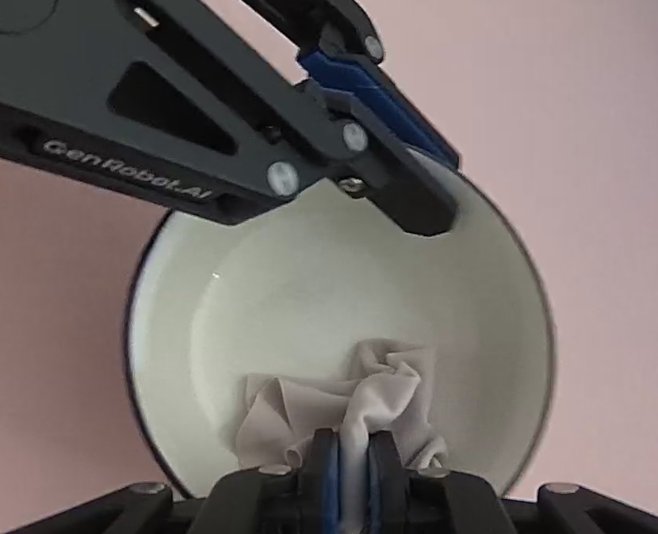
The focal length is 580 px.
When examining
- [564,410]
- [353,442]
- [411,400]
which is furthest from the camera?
[564,410]

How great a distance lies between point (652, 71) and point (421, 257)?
24.2 cm

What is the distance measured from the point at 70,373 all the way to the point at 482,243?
0.128 meters

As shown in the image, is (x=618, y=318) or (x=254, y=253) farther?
(x=618, y=318)

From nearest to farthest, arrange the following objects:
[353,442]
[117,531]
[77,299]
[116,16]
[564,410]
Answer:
[117,531] < [116,16] < [353,442] < [77,299] < [564,410]

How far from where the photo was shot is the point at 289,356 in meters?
0.153

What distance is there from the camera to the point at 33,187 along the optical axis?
7.22 inches

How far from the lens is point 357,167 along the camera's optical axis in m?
0.141

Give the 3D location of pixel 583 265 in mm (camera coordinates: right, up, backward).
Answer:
(107, 1, -232)

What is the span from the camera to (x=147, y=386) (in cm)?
12.9

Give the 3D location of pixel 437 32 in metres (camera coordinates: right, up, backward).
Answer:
(0.049, 0.108, -0.252)

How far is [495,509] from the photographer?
8.3 centimetres

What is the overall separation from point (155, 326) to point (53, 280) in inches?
2.56

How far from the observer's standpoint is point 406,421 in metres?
0.138

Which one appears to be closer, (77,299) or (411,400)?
(411,400)

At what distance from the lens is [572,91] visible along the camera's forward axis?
265 mm

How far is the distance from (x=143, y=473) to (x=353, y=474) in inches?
3.31

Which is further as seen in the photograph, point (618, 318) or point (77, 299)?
point (618, 318)

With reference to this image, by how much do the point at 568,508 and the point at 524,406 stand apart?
0.202ft

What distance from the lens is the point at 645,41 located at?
302mm

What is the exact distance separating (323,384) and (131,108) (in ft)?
0.276

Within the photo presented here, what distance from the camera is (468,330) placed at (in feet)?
0.498

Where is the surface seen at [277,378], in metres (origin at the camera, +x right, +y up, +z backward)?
(-0.013, -0.029, -0.150)
